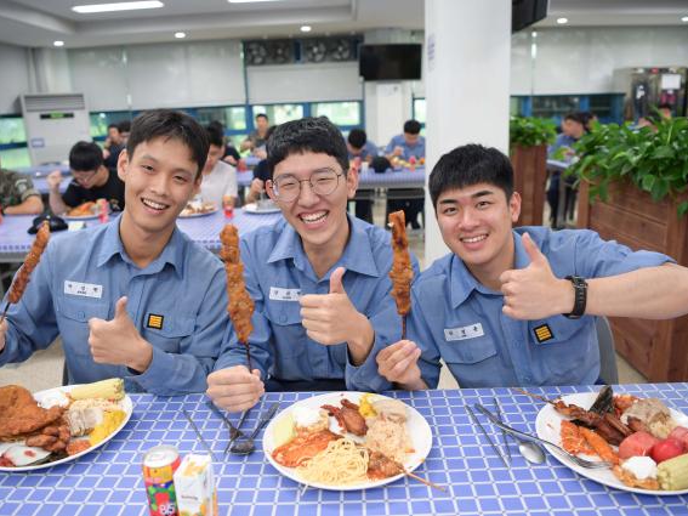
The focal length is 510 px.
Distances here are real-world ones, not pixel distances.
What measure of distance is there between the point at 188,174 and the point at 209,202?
13.0ft

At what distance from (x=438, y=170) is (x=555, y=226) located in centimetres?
838

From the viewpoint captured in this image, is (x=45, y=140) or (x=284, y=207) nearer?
(x=284, y=207)

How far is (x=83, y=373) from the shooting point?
8.40ft

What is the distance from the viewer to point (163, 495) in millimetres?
1277

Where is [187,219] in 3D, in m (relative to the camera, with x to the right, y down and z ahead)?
(-1.66, -0.41, 5.40)

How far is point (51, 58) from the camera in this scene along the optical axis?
45.0 feet

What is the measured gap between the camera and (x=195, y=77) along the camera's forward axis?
14.5 m

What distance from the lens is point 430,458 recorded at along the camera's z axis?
1.59 meters

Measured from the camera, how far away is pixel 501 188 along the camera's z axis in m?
2.23

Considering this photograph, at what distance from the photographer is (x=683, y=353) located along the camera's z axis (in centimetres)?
402

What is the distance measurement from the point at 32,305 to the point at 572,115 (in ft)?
33.8

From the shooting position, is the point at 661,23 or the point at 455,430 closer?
the point at 455,430

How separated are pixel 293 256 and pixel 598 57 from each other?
15.0 m

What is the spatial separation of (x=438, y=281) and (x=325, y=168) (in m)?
0.71

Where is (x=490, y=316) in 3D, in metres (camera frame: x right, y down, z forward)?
(0.65, 0.26, 2.28)

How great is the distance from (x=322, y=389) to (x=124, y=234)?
1.26 metres

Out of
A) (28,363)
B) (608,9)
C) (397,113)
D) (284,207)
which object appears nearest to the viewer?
(284,207)

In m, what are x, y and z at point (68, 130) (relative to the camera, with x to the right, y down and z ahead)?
(-7.41, -3.43, 13.64)

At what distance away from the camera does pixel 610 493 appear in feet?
4.67

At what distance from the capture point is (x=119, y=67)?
14381mm

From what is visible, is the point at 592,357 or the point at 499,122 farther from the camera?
the point at 499,122

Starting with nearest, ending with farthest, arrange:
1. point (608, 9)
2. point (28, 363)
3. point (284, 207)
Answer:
point (284, 207) → point (28, 363) → point (608, 9)
